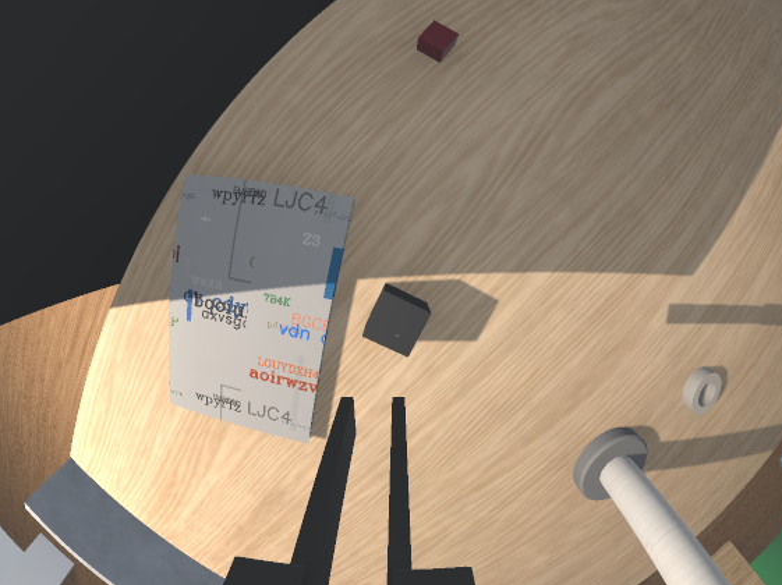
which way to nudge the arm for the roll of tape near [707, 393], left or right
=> right
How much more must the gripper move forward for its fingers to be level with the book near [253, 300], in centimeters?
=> about 13.8cm
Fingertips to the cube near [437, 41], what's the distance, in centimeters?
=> about 25.3cm
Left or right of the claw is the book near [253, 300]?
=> left
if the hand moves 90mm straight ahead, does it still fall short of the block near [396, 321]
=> yes
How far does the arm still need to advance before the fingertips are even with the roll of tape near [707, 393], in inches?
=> about 5.7in
